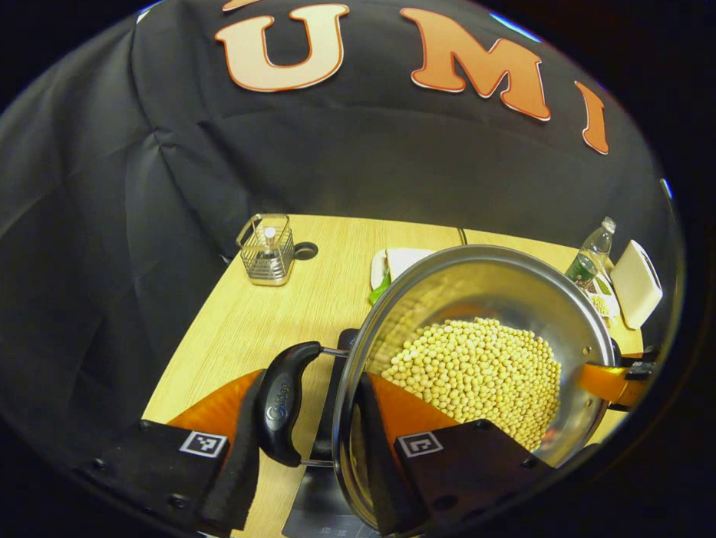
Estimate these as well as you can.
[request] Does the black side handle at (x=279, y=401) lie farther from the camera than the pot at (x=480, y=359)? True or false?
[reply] false
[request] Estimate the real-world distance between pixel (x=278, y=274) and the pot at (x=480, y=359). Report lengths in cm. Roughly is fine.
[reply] 33
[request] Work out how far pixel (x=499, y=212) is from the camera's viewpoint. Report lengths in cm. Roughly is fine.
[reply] 56
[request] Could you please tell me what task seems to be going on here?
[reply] A gripper seems to be holding and moving a metal pot filled with round, pale yellow beans.
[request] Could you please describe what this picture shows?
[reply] A fisheye view shows a gripper at a shiny metal pot of pale yellow beans over a light wooden table, with a wire basket, a clear bottle and a black cloth backdrop with large orange and cream letters behind.
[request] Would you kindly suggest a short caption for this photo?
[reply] Gripper holding a pot of pale beans
